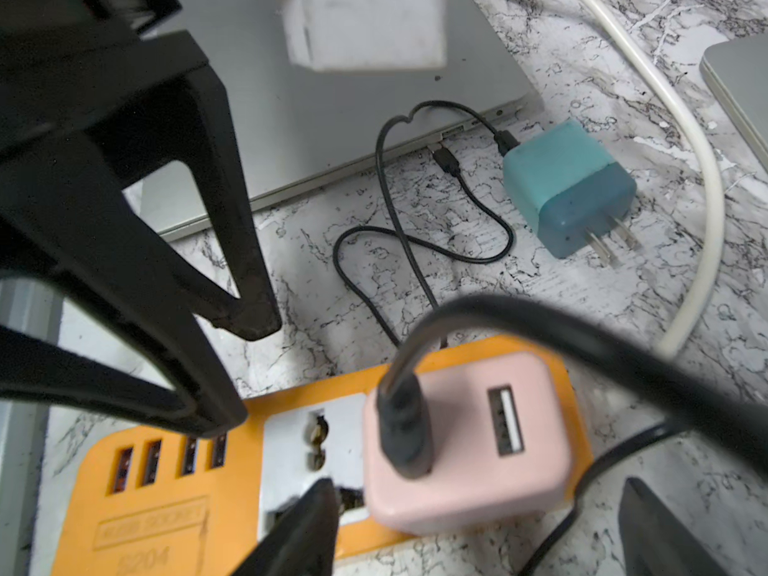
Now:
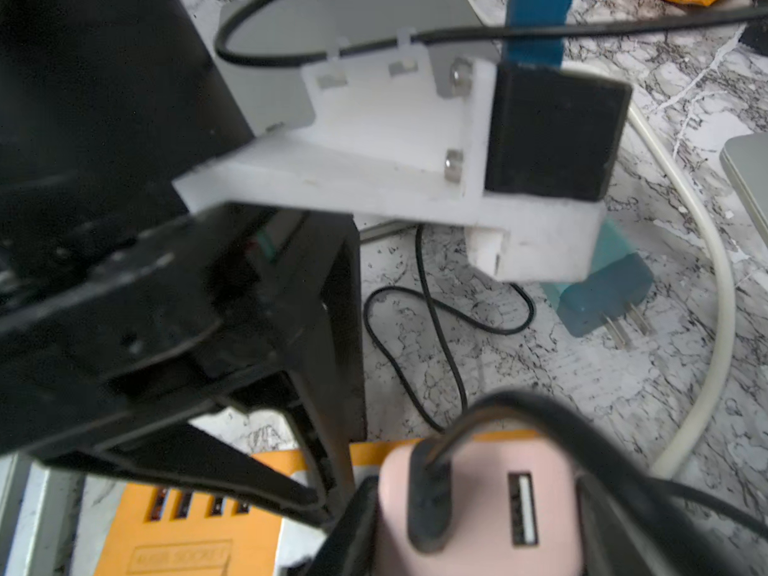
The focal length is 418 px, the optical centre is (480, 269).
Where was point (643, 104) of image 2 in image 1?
[617, 24]
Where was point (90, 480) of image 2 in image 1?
[48, 452]
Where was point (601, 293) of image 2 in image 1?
[581, 205]
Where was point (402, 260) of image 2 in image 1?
[371, 201]
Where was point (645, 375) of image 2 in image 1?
[633, 290]
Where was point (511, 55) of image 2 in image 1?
out of view
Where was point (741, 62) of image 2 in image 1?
out of view
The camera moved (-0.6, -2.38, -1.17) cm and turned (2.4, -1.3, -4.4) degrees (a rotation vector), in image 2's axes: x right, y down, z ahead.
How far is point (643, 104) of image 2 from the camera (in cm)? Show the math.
Same point in image 1: (617, 24)
Lens distortion: small, but non-square pixels can throw off triangulation
Depth by eye ≈ 28.9 cm
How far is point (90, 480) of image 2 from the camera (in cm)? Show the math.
Same point in image 1: (48, 452)
Lens distortion: small, but non-square pixels can throw off triangulation
Depth by eye ≈ 18.4 cm
